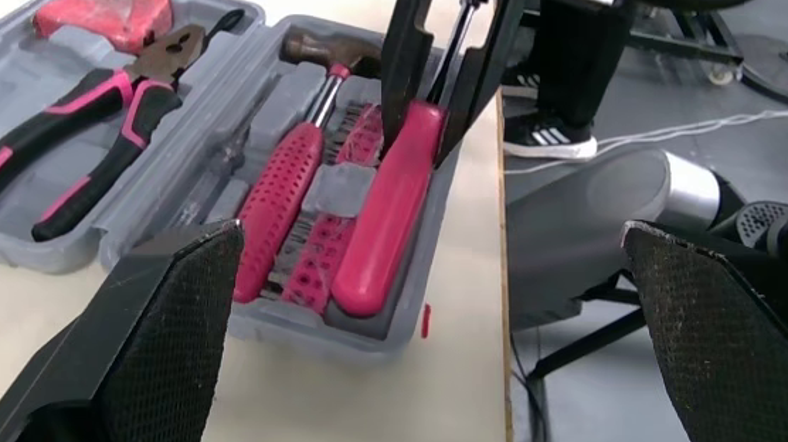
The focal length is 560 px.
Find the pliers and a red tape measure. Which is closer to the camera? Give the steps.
Pliers: at (135, 136), depth ≈ 25.3 cm
Red tape measure: at (104, 2), depth ≈ 31.4 cm
Compare the depths: 25.3 < 31.4
Answer: pliers
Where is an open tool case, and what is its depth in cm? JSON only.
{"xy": [6, 250], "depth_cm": 20.8}
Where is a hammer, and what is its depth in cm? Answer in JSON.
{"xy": [282, 189], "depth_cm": 24.1}
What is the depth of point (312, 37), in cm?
32.8
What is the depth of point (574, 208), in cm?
42.1
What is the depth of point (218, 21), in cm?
32.9
